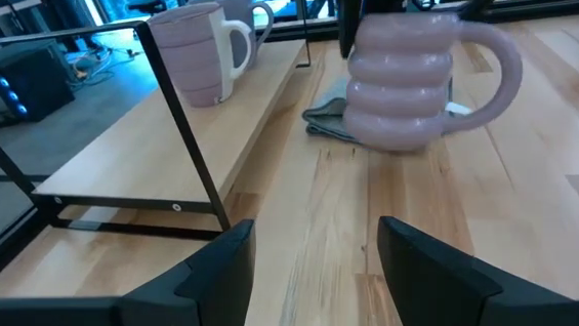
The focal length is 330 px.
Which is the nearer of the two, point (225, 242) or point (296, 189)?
point (225, 242)

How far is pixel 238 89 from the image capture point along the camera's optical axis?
17.29 inches

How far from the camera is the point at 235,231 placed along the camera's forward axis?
94mm

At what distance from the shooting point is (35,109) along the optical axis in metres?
2.799

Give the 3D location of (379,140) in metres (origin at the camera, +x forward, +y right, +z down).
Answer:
(0.280, 0.075, -0.018)

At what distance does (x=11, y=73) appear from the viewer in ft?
8.582

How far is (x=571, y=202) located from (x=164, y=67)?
31.9 centimetres

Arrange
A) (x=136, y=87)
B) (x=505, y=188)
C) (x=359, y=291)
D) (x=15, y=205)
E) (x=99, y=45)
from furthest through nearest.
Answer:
1. (x=99, y=45)
2. (x=136, y=87)
3. (x=15, y=205)
4. (x=505, y=188)
5. (x=359, y=291)

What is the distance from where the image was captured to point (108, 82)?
3.403 meters

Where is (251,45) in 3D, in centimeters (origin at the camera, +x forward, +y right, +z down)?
(38.3, -4.4, -13.4)

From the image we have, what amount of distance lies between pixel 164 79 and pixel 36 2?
386.8cm

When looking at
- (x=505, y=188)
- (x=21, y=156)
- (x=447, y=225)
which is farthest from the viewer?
(x=21, y=156)

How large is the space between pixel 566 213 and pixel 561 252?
0.042m

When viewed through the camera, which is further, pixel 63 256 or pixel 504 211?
pixel 63 256

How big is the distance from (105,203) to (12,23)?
12.338ft

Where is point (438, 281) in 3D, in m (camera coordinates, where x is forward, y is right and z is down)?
(0.071, 0.032, 0.026)

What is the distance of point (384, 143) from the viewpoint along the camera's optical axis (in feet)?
0.920

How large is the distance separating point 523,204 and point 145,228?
1.094 feet

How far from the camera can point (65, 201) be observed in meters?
0.307

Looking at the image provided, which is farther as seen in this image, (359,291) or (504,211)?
(504,211)

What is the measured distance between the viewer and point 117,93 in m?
3.109

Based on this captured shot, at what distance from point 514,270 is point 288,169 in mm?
215

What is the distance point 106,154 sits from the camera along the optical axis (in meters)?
0.352
